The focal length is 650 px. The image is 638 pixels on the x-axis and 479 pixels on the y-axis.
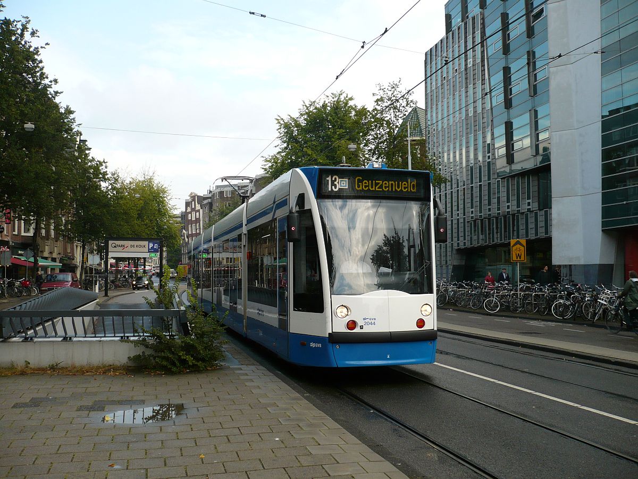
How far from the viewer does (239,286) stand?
44.2 ft

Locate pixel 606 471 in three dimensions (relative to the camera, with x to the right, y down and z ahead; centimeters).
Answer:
(227, 183, 511)

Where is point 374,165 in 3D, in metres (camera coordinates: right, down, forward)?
(0.84, -1.11, 9.80)

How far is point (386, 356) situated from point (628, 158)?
24.6m

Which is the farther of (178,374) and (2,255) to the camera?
(2,255)

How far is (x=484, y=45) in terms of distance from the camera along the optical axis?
45812 millimetres

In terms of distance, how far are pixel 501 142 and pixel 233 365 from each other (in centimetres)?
3567

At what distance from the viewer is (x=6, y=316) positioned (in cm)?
943

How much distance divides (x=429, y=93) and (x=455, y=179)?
10348 millimetres

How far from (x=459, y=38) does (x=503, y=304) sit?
33188mm

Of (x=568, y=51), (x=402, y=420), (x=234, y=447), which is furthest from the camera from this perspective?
(x=568, y=51)

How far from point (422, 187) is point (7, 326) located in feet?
20.9

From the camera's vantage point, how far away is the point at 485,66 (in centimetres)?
4847

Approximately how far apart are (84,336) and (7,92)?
25.7 meters

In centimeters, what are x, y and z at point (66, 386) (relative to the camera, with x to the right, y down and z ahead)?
(-318, 186, 817)

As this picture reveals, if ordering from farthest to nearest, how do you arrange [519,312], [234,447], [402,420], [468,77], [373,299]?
1. [468,77]
2. [519,312]
3. [373,299]
4. [402,420]
5. [234,447]

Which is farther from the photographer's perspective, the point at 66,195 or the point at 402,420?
the point at 66,195

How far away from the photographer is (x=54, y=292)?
1577cm

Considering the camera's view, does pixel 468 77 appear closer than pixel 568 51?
No

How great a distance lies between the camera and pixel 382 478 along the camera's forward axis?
183 inches

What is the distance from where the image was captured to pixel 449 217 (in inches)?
2266

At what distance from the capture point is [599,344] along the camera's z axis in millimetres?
14688

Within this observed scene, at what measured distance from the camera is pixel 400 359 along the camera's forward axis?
8648 millimetres
